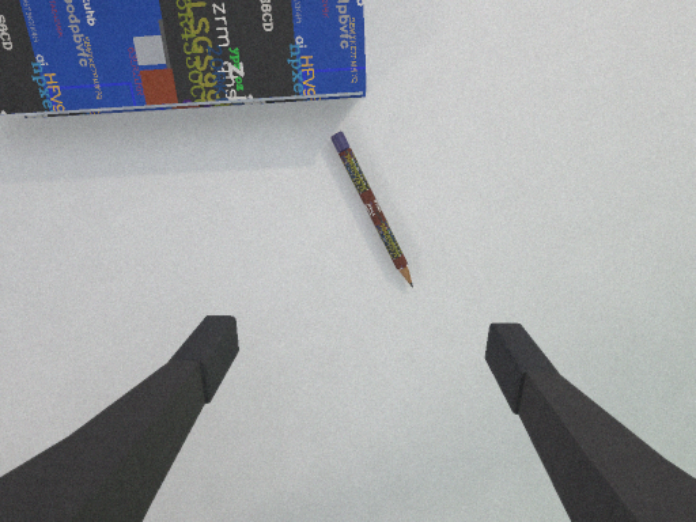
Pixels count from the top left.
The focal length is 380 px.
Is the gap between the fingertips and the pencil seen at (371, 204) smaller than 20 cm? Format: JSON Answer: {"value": true}
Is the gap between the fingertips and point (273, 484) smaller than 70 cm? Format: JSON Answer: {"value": true}
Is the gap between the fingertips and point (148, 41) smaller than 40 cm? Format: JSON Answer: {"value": true}
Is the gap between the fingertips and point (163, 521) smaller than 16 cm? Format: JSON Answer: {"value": false}
